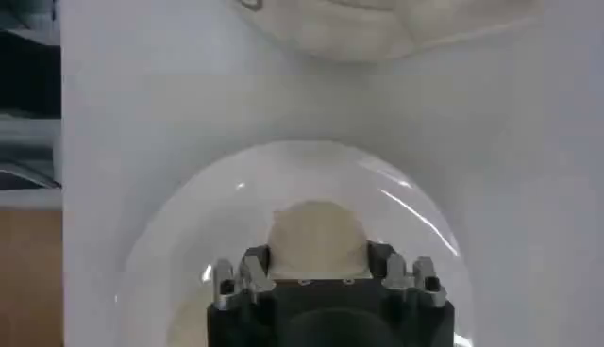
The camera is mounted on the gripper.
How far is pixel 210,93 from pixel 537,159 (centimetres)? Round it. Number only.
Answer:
32
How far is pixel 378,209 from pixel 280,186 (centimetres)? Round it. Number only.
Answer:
9
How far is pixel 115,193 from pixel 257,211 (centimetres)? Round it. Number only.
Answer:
12
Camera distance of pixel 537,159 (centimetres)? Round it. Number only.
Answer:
30
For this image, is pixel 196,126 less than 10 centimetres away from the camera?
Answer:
no
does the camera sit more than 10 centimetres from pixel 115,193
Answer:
yes
